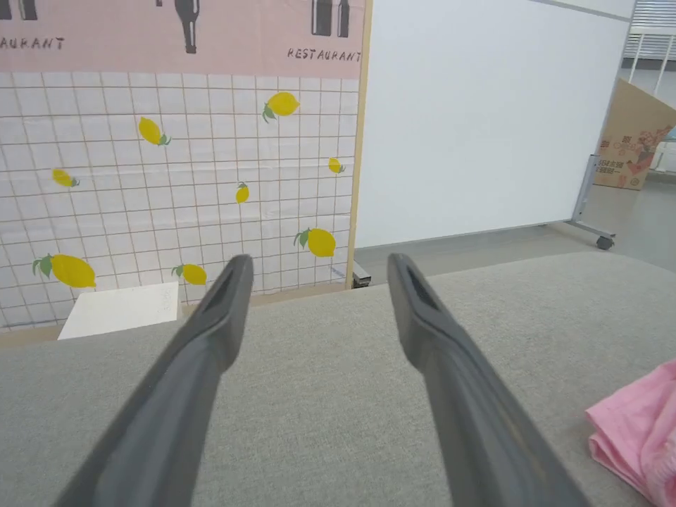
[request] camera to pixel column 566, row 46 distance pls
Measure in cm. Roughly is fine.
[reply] about 116 cm
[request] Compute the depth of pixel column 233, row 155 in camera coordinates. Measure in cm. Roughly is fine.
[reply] about 72 cm
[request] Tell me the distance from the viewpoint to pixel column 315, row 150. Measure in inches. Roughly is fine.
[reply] about 31 in
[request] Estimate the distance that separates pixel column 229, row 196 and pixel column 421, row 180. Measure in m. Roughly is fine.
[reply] about 0.66 m
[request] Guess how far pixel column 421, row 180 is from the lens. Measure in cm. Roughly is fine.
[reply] about 116 cm
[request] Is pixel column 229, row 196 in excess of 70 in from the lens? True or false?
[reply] false
